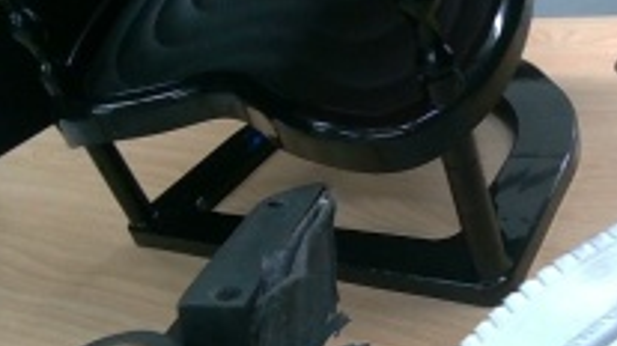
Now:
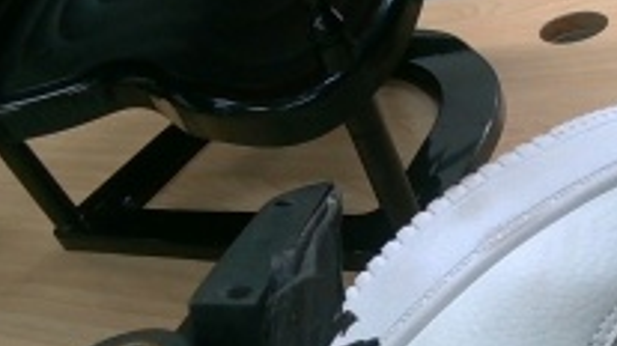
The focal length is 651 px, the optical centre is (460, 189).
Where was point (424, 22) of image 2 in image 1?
hidden
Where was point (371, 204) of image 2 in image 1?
[447, 230]
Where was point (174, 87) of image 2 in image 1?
[274, 105]
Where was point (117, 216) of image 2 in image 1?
[189, 216]
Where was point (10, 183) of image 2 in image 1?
[87, 173]
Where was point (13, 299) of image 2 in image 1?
[86, 291]
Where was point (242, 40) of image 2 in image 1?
[343, 62]
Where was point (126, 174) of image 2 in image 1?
[199, 175]
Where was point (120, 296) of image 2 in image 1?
hidden
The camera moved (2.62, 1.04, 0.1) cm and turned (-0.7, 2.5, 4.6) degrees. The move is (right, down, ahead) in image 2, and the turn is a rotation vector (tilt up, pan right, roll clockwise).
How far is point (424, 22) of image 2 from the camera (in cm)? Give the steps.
In image 1: hidden, so can't triangulate
Estimated depth ≈ 53.8 cm
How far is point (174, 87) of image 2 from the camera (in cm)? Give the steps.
In image 1: (274, 105)
Lens distortion: small
Corrected for the turn = (274, 105) rotated by (0.7, -2.5, -4.6) degrees = (236, 112)
Shift in x = 236 - 174 = 62 px
Pixels from centre = 236 - 460 = -224 px
Depth = (focal length × move right - pixels from centre × move ahead) / shift = (651 × 2.62 - (-224) × 0.1) / 62 = (1705.62 - (-22.4)) / 62 = 1728.02 / 62 = 27.9 cm
